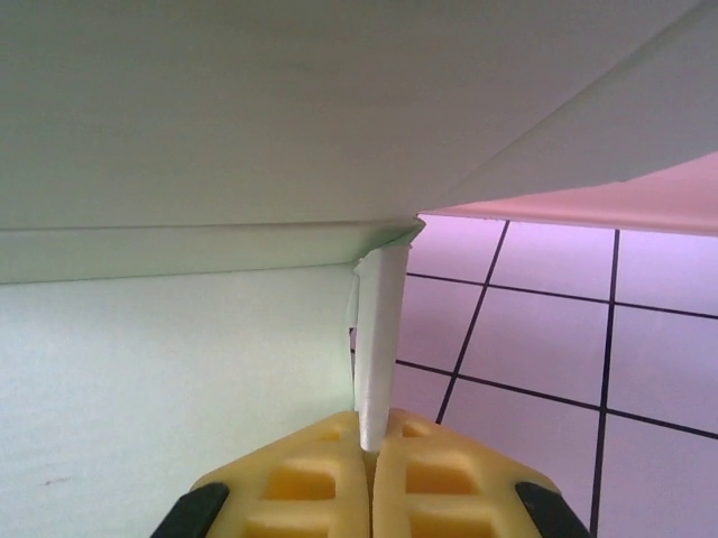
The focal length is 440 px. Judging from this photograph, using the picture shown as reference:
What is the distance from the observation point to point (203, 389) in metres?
0.103

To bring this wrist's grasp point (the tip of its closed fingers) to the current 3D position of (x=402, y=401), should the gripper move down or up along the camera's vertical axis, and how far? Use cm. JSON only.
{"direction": "down", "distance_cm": 6.0}

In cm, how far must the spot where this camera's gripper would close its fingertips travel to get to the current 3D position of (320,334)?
2.7

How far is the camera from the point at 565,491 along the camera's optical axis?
25.7 cm

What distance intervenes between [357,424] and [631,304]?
13.36 inches

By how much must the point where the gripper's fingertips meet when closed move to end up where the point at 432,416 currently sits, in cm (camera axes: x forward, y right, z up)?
(21.9, 5.0, -6.6)

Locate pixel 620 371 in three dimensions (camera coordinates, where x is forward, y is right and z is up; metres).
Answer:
(0.305, 0.182, -0.068)

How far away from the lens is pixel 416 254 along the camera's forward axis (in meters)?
0.448

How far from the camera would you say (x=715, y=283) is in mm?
343

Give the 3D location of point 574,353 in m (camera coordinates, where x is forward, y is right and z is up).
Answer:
(0.324, 0.159, -0.059)

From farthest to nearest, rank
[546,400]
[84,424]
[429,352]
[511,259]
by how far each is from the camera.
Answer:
[511,259]
[429,352]
[546,400]
[84,424]

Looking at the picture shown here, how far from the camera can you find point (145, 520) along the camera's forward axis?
0.102 metres

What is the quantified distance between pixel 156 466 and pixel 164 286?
0.042 metres

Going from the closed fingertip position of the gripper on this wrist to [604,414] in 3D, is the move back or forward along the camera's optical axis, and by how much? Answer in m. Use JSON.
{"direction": "forward", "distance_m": 0.193}

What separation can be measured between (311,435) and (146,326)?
1.93 inches

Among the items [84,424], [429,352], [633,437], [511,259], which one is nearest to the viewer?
[84,424]

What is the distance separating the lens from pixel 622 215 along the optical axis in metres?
0.425

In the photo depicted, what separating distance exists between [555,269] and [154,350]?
36.6 cm

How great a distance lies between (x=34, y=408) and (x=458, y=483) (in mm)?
94

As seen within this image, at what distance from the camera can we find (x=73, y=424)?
3.89 inches

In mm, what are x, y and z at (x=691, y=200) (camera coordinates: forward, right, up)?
(396, 300, 66)

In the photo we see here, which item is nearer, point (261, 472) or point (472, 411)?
point (261, 472)

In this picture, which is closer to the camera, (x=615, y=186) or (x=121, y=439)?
(x=121, y=439)

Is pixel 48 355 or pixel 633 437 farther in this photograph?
pixel 633 437

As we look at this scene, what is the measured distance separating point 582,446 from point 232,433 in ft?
0.817

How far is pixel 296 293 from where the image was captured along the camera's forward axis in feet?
0.354

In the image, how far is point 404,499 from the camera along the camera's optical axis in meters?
0.060
